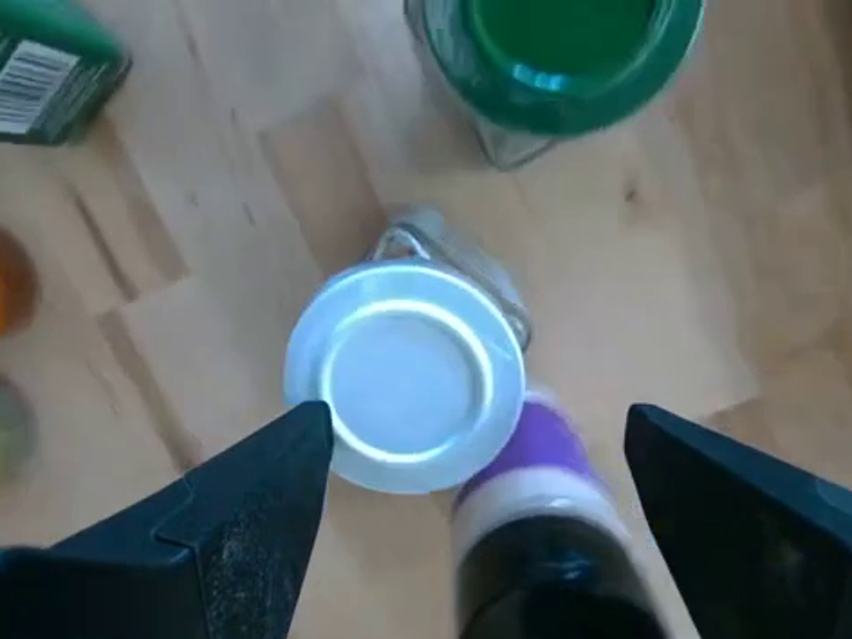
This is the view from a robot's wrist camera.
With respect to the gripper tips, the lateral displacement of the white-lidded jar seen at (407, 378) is 0.014 metres left.
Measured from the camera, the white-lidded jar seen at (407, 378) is 0.107 metres away.
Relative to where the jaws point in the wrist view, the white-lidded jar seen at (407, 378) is 0.009 metres up.
